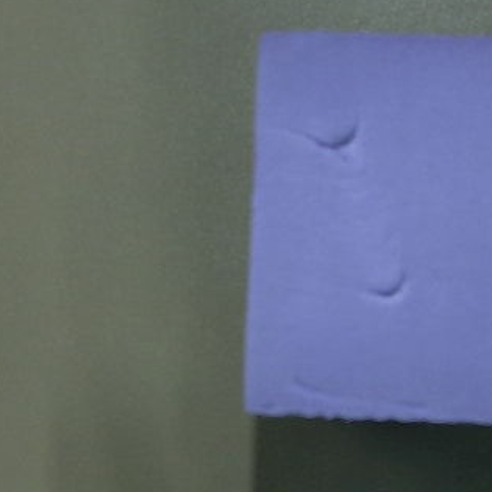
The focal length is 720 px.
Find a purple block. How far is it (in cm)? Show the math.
Pixel: (450, 241)
Endpoints: (445, 421), (456, 38)
Span in the image = √((456 − 445)² + (421 − 38)²) = 383 px
Actual span ≈ 5.9 cm
Depth = focal length × actual span ÷ span in the image = 720 × 5.9 ÷ 383 = 11.1 cm
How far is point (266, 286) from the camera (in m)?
0.111
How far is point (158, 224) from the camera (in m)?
0.170
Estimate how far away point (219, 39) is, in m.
0.172
